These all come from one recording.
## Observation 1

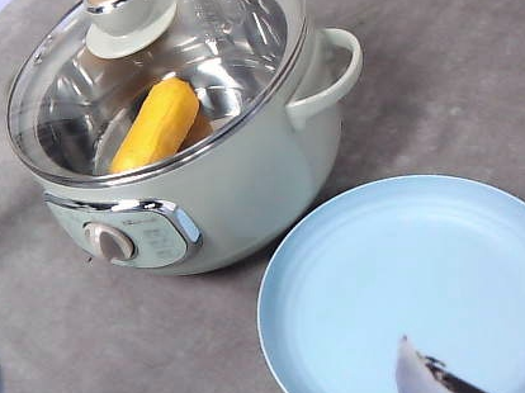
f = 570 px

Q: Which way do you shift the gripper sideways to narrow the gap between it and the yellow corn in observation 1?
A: Left.
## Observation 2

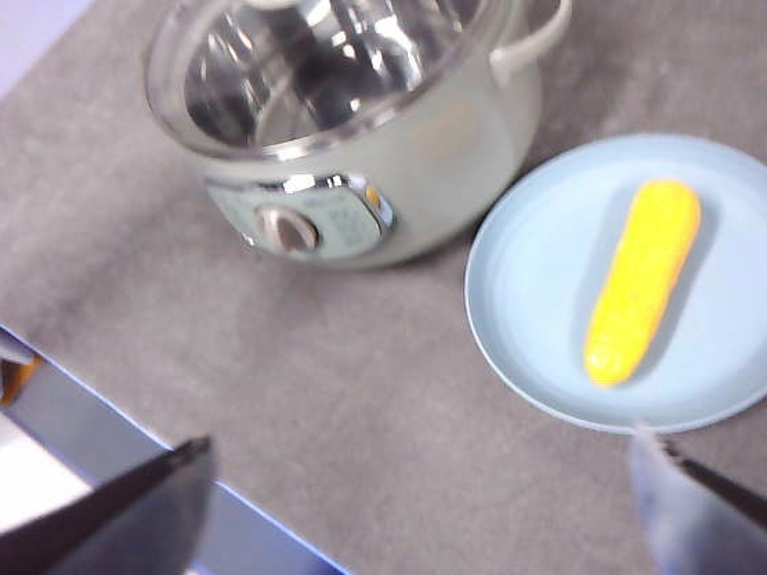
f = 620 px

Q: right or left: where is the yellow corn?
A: Right.
